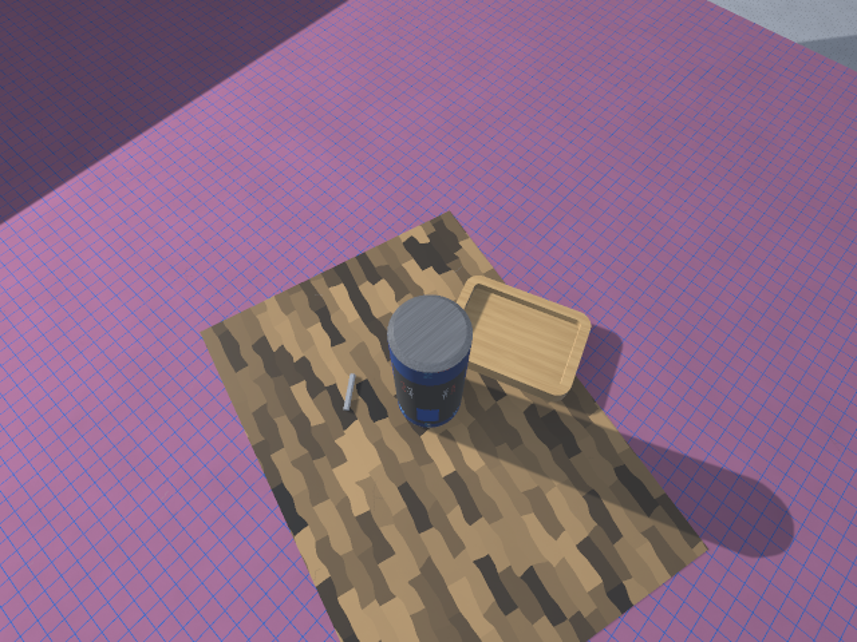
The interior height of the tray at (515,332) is 0.008m.
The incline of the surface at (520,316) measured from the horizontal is 0 deg.
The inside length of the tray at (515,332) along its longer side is 0.098m.
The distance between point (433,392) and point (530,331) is 0.147m.
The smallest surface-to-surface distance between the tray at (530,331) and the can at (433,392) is 0.011m.
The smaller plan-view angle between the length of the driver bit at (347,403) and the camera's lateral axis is 83 deg.
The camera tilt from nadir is 26 deg.
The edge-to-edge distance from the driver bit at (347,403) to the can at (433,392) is 0.038m.
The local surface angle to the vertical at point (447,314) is 90 deg.
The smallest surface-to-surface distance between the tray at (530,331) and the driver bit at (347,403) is 0.075m.
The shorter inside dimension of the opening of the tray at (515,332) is 0.064m.
